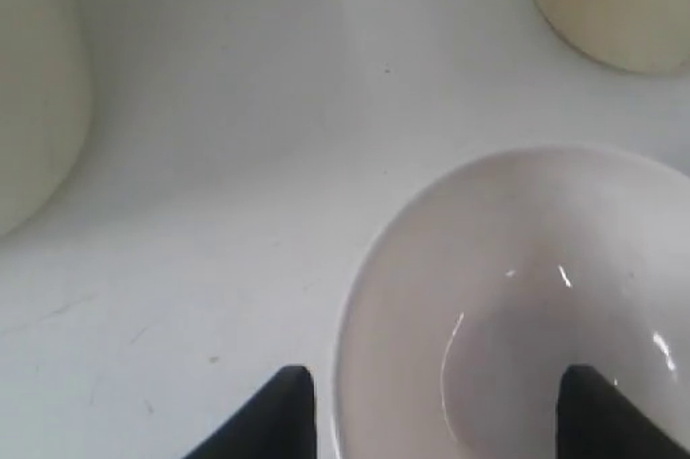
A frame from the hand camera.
Prompt: Fingertips: closer than 70 mm to the white plate at column 541, row 260? Write 1 for yes and 0 for no.
Response: 0

